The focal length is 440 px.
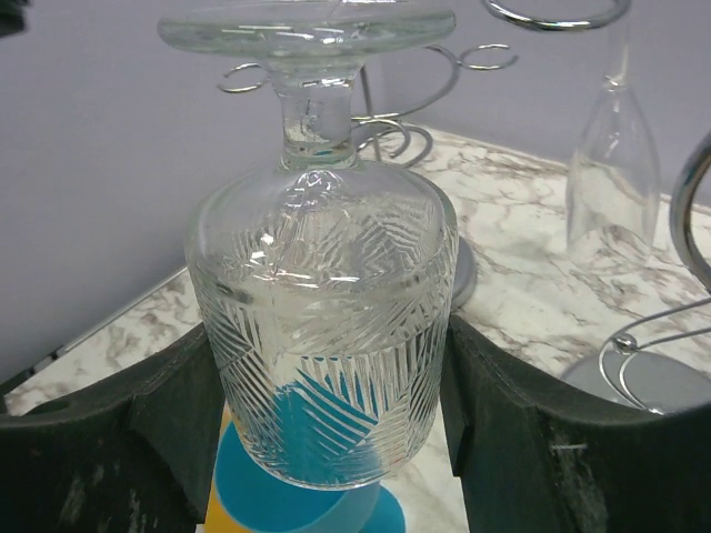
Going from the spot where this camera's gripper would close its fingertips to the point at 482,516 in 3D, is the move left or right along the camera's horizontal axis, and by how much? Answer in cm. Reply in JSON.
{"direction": "right", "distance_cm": 3.7}

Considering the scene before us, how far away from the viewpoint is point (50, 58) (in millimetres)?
455

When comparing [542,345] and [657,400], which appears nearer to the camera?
[657,400]

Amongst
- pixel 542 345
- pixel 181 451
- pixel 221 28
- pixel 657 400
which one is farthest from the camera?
pixel 542 345

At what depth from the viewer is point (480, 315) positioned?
459 mm

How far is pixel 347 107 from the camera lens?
8.8 centimetres

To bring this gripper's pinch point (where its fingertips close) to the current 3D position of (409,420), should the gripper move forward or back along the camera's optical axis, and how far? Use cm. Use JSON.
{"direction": "back", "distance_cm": 3.6}

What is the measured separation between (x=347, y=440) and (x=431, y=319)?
0.037 meters

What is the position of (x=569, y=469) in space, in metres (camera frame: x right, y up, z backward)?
(0.030, -0.029, -0.062)

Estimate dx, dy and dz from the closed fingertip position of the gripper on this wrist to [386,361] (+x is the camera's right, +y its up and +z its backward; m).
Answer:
(0.012, -0.001, 0.053)

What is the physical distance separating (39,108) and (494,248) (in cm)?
53.3

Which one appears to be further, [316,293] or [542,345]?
[542,345]

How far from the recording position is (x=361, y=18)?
7.3 cm

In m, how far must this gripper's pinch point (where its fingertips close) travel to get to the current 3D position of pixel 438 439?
0.272

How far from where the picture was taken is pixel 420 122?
0.783m

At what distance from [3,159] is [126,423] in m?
0.536

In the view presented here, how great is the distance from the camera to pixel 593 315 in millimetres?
433

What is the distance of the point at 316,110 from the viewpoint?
0.284 feet

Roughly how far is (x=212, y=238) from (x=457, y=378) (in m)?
0.077

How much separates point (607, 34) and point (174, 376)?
1.904ft

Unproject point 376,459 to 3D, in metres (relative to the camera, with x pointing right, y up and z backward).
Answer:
(0.004, -0.050, -0.114)

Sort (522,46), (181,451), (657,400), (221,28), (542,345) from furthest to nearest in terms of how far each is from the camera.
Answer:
(522,46) > (542,345) > (657,400) > (181,451) > (221,28)

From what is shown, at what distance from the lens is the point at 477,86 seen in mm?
653

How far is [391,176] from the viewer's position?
9.8 centimetres

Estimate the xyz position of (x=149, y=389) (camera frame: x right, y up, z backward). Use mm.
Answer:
(-42, -24, -87)

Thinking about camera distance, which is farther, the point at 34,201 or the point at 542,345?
the point at 34,201

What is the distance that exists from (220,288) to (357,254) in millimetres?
29
